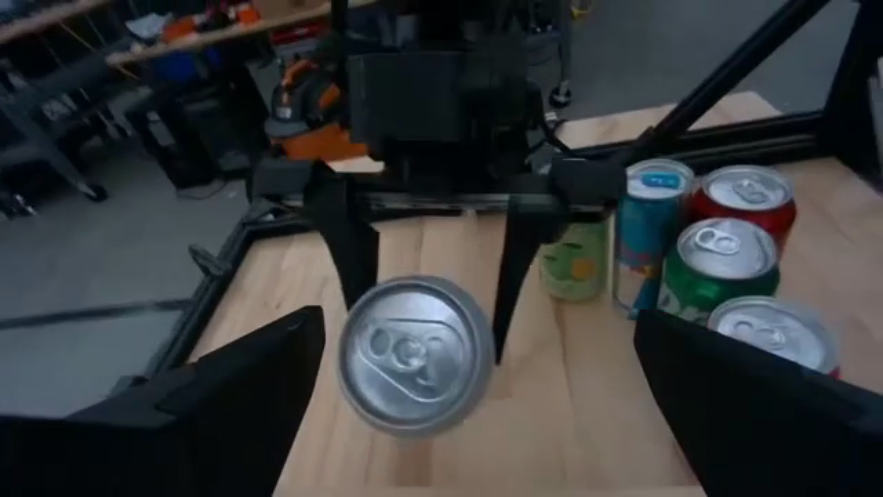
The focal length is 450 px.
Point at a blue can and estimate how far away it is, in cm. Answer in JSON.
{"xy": [651, 213], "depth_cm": 31.4}
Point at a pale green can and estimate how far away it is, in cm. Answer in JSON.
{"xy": [574, 256], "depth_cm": 37.6}
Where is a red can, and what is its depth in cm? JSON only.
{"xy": [747, 192], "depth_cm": 30.7}
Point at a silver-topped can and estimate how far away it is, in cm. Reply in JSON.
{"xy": [765, 322], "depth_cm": 23.3}
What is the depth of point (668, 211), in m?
0.310
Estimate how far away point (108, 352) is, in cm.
179.1
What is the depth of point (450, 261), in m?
0.503
